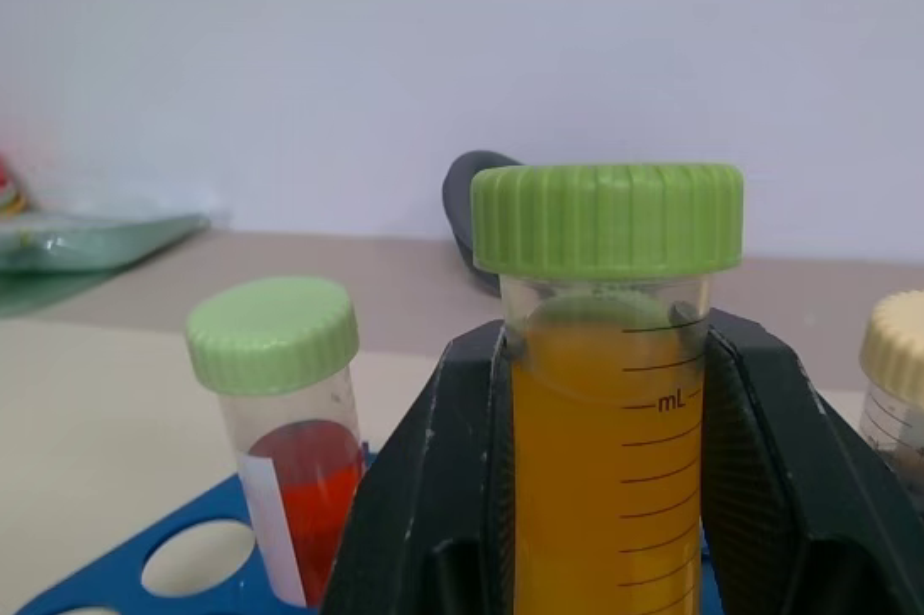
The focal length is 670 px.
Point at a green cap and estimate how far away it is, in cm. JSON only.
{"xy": [272, 335], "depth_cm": 13.6}
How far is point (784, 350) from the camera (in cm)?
7.8
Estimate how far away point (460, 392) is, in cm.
7.2
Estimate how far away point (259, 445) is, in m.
0.142
